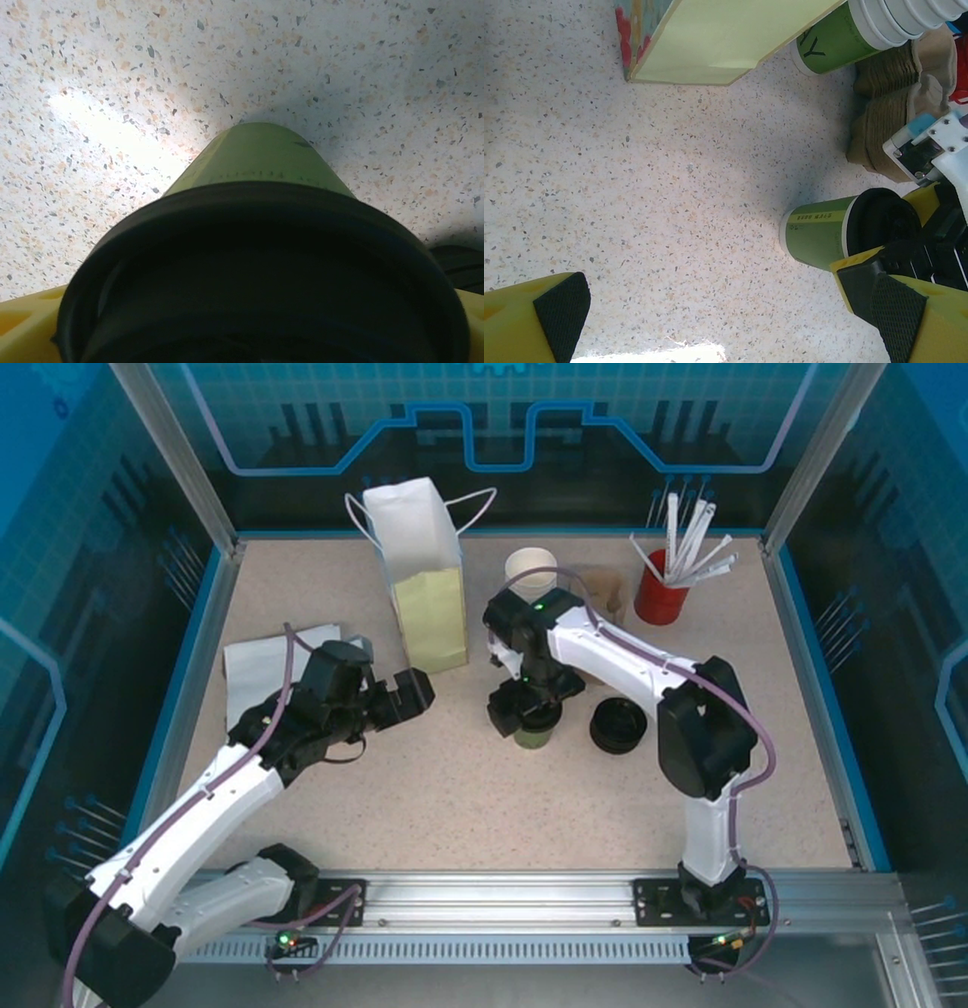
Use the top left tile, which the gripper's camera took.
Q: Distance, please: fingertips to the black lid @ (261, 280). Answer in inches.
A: 2.0
